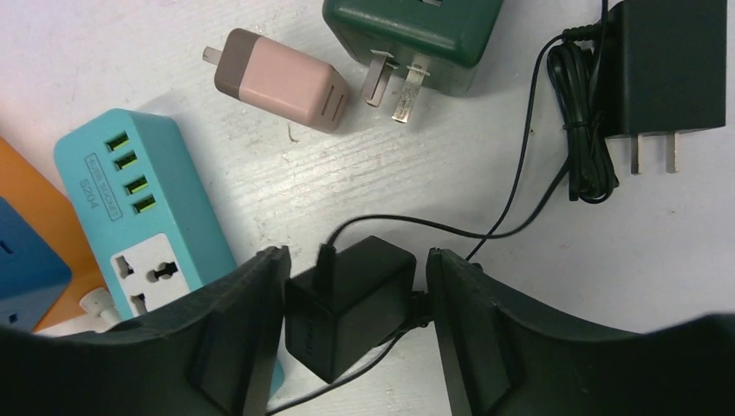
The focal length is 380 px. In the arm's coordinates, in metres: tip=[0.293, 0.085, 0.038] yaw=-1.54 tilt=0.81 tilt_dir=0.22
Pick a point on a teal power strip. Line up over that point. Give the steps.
Teal power strip: at (139, 198)
Spot straight below the gripper: (357, 253)
Gap right in the image ~ -0.104 m
Gap up in the image ~ 0.020 m
Image right, in the arm's axes = (cos(yaw), sin(yaw)) = (cos(-1.54), sin(-1.54)) = (0.031, -1.000)
Image up, in the arm's axes = (-sin(yaw), cos(yaw)) = (1.000, 0.031)
Move = gap right * image right + gap up * image up = -0.104 * (0.031, -1.000) + 0.020 * (1.000, 0.031) = (0.017, 0.105) m
New position = tip + move = (0.293, 0.085) + (0.017, 0.105) = (0.310, 0.190) m
Length of the move = sqrt(0.017**2 + 0.105**2) = 0.106 m
Lined up already (within 0.02 m)? 0.106 >= 0.02, so no
